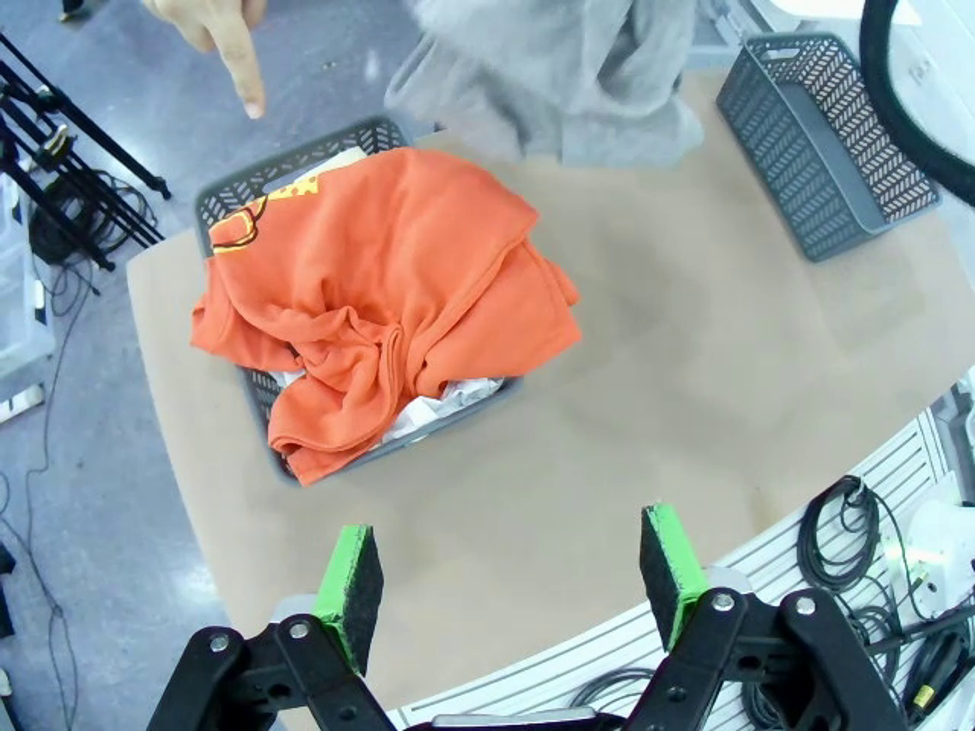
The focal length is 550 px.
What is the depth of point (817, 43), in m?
0.609
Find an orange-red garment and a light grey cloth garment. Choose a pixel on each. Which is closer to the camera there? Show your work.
Orange-red garment: pixel (387, 274), depth ≈ 43.6 cm
Light grey cloth garment: pixel (570, 79), depth ≈ 28.4 cm
Compare the depths: 28.4 < 43.6
Answer: light grey cloth garment
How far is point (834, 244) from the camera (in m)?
0.579
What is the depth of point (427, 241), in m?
0.414
